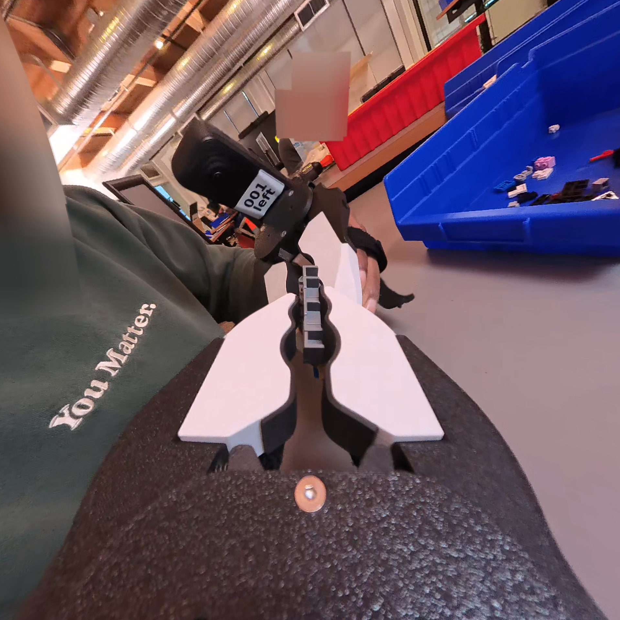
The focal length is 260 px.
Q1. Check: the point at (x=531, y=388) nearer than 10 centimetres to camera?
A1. No

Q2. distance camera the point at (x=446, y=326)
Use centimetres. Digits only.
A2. 22.7

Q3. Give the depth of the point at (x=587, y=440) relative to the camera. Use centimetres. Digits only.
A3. 12.8

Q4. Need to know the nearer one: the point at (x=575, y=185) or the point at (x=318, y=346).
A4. point at (x=318, y=346)

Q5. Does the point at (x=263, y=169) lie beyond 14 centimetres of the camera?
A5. Yes

